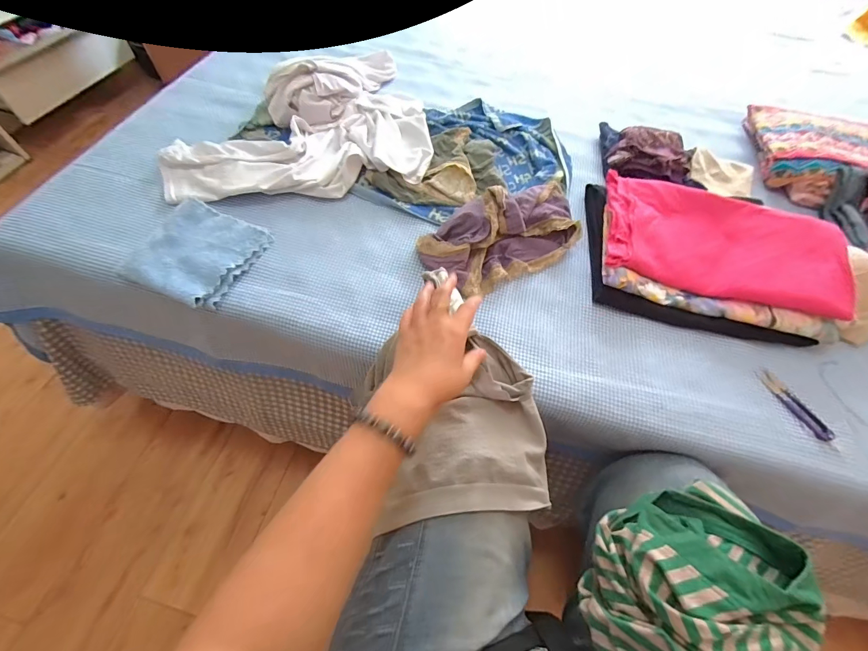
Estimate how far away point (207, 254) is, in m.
0.494
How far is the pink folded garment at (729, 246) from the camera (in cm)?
54.8
